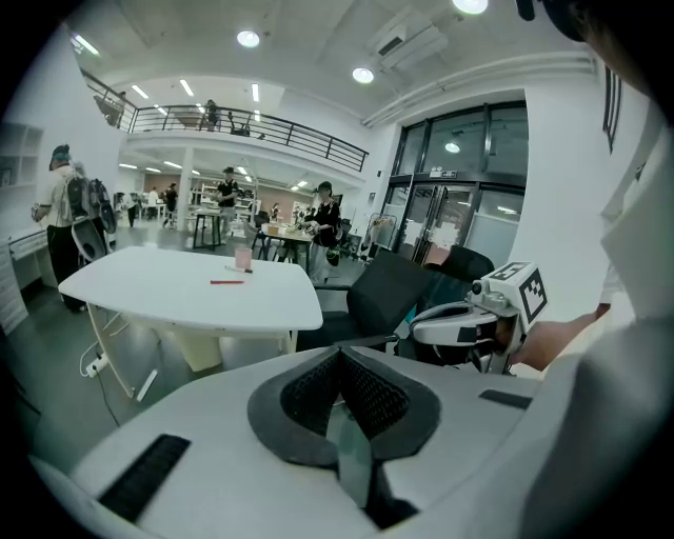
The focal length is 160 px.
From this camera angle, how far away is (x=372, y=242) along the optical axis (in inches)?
178.67

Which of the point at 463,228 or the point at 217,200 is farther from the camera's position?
the point at 217,200

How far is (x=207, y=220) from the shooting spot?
370.3cm

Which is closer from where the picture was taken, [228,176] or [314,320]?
[314,320]

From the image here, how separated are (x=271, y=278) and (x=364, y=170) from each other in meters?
5.655

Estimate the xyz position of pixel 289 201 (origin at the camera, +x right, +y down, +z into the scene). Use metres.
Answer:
(-2.108, -2.861, 6.398)

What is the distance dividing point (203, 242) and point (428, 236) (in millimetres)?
5001

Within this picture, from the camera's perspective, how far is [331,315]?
44.52 inches

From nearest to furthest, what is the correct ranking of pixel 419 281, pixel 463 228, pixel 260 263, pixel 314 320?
pixel 314 320
pixel 419 281
pixel 260 263
pixel 463 228

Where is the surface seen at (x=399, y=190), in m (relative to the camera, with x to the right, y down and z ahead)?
(1.758, -2.234, 4.124)

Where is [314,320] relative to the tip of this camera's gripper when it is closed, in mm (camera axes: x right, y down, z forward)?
(-93, 135, 439)

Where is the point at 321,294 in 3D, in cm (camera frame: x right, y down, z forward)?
(-25.4, 41.0, 243.8)

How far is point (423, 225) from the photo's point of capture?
3.291m

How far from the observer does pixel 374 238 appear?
452.1 cm

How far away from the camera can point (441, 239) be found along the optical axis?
9.617ft

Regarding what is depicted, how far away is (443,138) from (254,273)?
4.905 meters

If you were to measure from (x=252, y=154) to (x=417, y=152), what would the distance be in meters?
4.632

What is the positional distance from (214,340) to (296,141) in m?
5.373

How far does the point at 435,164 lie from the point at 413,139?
145.5 cm

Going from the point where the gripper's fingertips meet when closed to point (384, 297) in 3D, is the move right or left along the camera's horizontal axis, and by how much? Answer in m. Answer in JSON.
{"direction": "right", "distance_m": 0.259}

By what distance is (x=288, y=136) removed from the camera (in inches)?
152.41

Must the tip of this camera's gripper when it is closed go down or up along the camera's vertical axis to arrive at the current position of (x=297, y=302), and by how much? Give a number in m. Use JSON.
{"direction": "down", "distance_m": 0.089}

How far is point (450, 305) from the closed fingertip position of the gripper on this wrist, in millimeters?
187

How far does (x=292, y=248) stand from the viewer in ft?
7.591

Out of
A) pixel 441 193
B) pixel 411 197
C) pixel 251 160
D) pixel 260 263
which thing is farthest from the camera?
pixel 251 160

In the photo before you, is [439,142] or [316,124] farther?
[316,124]

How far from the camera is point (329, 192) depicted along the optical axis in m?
2.111
